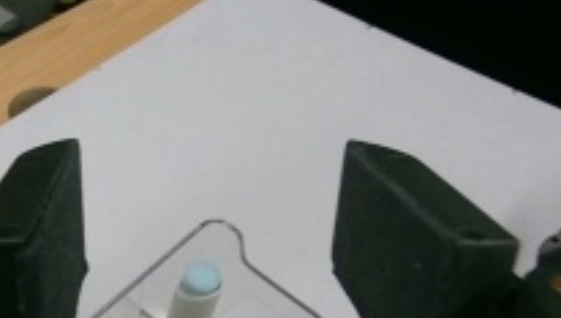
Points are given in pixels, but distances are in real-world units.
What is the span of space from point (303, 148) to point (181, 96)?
0.099m

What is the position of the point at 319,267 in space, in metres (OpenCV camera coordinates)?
(0.022, 0.064, 0.351)

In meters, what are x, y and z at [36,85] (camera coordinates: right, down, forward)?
(-0.194, -0.060, 0.453)

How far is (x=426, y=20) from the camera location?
29.08 inches

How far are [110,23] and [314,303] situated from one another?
0.326 m

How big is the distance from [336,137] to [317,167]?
0.110 ft

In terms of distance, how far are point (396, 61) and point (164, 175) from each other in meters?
0.219

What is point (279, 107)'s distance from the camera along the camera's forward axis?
44.7cm

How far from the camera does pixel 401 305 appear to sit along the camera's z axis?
9.4cm

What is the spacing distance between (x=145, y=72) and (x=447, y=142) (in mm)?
226

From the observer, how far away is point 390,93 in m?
0.473

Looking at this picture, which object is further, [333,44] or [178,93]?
[333,44]

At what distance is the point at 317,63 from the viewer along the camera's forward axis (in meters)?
0.488

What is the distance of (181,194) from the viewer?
0.375m

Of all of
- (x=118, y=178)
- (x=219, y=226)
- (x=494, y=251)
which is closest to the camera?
(x=494, y=251)

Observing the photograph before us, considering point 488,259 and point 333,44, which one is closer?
point 488,259

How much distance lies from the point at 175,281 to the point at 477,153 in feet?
0.907

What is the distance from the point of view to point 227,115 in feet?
1.421

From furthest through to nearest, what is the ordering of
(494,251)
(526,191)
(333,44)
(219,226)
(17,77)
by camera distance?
(333,44), (17,77), (526,191), (219,226), (494,251)

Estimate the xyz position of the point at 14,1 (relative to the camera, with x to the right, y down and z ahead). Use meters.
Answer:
(-0.782, -0.472, 1.683)

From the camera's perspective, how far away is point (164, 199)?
0.369 meters

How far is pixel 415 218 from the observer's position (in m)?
0.091

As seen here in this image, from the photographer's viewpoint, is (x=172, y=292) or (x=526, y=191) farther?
(x=526, y=191)
